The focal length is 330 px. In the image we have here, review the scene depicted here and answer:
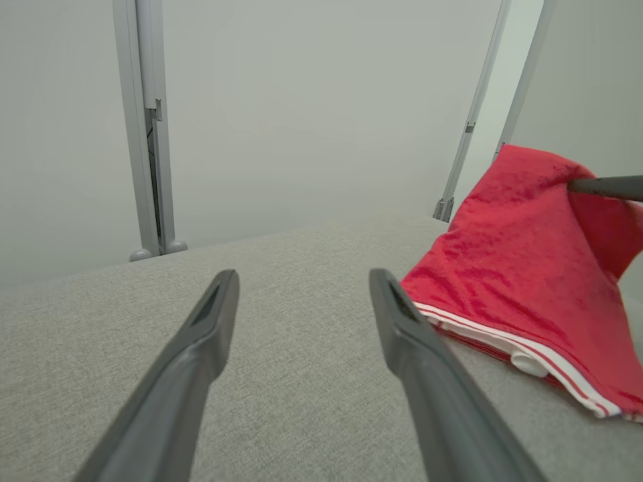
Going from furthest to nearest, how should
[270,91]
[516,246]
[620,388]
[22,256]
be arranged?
[270,91] > [22,256] > [516,246] > [620,388]

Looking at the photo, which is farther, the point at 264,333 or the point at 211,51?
the point at 211,51

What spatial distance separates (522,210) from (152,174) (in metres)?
0.574

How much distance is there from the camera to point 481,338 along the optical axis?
26.4 cm

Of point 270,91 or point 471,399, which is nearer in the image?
point 471,399

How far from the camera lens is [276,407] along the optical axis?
19.6 centimetres

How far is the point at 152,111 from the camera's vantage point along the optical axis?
0.536m

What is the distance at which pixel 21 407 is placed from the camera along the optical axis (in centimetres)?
17.0

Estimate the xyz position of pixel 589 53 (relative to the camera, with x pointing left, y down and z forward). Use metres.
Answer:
(-0.659, -0.463, 0.791)

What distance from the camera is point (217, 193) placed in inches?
26.74

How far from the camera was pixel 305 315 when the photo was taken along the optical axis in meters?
0.278

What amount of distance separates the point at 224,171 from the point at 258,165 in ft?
0.251

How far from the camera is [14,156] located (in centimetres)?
43.0

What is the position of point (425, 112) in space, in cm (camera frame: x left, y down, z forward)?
(-30.2, -37.4, 95.8)

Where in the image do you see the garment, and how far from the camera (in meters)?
[525,268], 0.290 meters

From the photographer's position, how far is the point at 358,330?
0.270 m

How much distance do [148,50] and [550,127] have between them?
0.976 m

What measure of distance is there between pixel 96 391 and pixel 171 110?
1.646 feet
